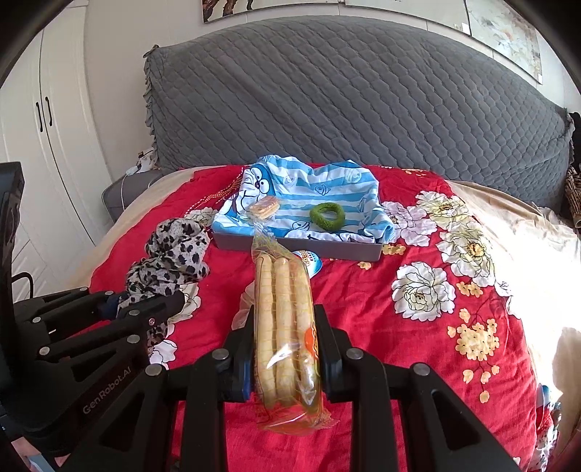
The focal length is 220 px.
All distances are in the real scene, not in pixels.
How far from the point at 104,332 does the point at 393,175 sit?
0.654m

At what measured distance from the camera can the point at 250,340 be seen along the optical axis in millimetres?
85

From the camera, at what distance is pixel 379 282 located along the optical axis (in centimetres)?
31.3

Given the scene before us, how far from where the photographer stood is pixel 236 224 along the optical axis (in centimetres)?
40.0

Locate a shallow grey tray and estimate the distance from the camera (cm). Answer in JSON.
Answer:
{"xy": [297, 245], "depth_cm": 36.4}

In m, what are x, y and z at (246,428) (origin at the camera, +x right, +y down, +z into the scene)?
(-0.045, 0.185, 0.179)

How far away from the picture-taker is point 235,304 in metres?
0.317

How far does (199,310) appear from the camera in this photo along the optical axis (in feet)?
1.023

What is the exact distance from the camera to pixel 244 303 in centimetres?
28.8

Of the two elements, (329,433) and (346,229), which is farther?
(346,229)

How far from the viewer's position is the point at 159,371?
0.063 m

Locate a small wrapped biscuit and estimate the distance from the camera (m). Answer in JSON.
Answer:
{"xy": [264, 209], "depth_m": 0.441}

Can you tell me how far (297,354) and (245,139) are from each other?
0.793m

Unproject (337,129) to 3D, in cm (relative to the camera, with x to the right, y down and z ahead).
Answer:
(15.8, -41.1, 64.2)

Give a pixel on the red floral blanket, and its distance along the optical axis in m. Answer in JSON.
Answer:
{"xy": [363, 309], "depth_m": 0.284}

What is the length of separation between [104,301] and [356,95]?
0.784m

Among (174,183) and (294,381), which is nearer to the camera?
(294,381)

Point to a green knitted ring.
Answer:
(328, 216)

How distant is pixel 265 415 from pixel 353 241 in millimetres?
297

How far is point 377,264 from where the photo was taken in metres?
0.338

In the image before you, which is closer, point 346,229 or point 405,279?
point 405,279
